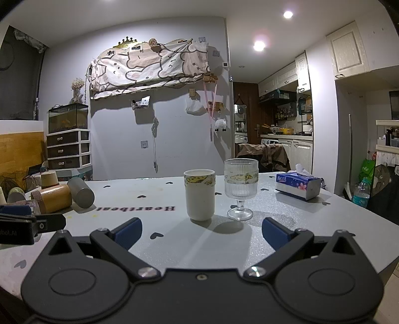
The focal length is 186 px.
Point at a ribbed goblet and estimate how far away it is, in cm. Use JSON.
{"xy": [240, 187], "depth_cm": 35.6}
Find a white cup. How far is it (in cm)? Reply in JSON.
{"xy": [200, 195], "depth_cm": 36.0}
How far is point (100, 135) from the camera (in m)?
1.276
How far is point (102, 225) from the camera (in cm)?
34.7
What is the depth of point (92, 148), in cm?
128.8
